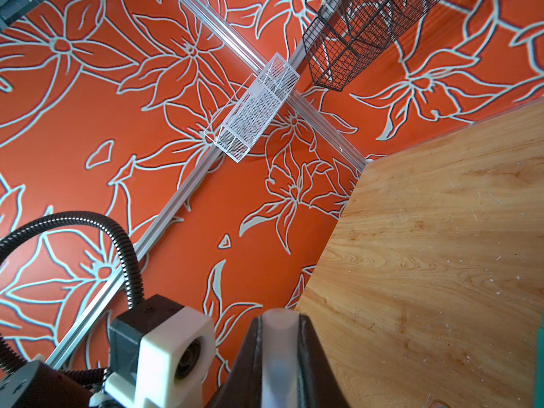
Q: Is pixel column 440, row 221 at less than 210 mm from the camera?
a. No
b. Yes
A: a
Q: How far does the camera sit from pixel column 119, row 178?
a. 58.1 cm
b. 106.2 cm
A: a
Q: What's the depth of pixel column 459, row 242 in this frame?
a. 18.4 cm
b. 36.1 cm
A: b
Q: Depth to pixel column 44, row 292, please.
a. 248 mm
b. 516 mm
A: b
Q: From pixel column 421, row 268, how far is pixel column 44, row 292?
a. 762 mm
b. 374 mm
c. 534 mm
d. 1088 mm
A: a
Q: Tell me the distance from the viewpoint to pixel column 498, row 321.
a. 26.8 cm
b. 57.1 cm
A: a
